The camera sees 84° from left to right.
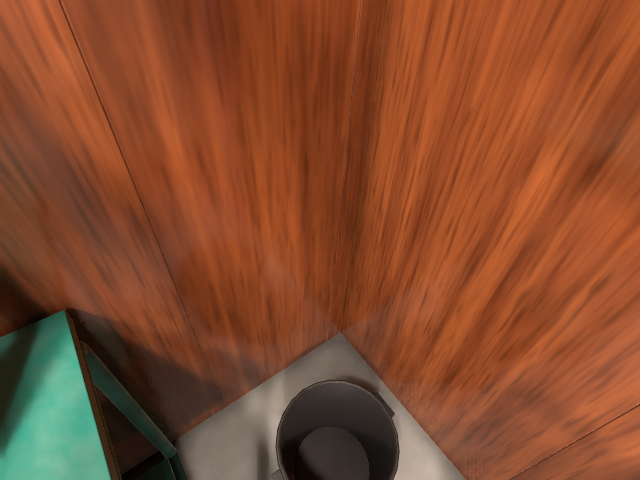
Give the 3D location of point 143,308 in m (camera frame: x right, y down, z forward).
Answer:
(-0.286, 0.111, 0.581)

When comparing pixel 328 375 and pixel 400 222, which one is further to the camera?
pixel 328 375

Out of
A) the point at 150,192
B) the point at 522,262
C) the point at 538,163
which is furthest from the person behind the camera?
the point at 522,262

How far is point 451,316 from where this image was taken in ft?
2.206

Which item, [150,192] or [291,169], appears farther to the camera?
[291,169]

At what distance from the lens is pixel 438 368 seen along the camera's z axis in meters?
0.777

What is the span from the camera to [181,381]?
0.772m

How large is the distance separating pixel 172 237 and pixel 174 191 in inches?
3.10

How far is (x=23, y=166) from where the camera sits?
367 mm

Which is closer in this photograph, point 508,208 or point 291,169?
point 508,208

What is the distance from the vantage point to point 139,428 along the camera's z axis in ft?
2.322

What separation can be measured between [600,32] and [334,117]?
0.344 meters

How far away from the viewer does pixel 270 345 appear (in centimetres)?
91.6

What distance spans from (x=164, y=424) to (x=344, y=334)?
54.4 centimetres

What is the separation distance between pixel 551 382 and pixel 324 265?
47.8 centimetres

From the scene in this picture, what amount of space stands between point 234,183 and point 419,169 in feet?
0.980

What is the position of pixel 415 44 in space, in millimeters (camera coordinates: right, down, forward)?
(134, -274, 502)

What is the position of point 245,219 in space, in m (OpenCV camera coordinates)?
(-0.125, -0.034, 0.599)

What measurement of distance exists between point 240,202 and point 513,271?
16.69 inches

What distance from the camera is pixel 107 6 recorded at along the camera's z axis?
332mm

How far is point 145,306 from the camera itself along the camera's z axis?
581 mm

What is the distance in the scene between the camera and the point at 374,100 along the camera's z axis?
61.1 centimetres

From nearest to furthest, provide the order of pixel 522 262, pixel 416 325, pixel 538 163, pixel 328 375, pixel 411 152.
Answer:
pixel 538 163 → pixel 522 262 → pixel 411 152 → pixel 416 325 → pixel 328 375
